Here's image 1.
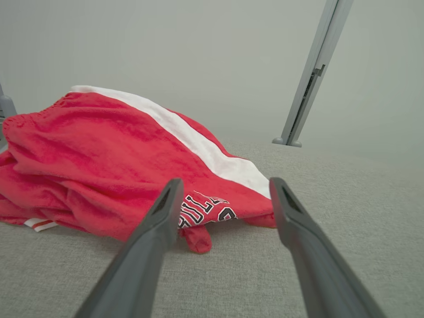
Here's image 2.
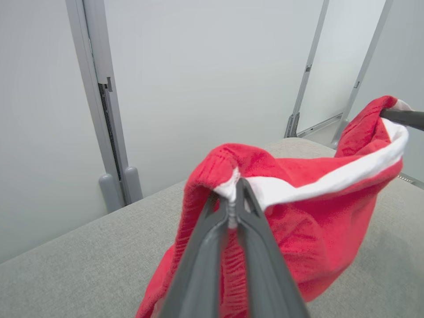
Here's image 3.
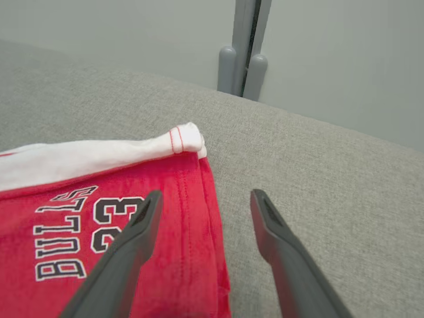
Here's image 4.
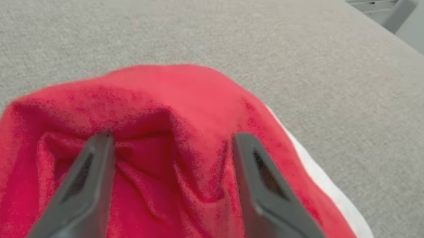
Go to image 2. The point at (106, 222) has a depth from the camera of 37.2cm.
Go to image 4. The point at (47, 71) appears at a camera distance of 22.1cm.
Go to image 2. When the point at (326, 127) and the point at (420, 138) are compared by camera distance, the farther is the point at (326, 127).
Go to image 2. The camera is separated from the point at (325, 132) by 164.1cm.
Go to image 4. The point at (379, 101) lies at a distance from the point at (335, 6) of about 21.2cm.
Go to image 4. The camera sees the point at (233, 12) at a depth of 38.1cm.
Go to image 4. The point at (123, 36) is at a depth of 27.8cm.
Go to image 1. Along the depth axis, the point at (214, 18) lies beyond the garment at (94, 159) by 39.4cm.
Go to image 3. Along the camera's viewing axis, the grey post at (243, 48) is 48.0cm out.
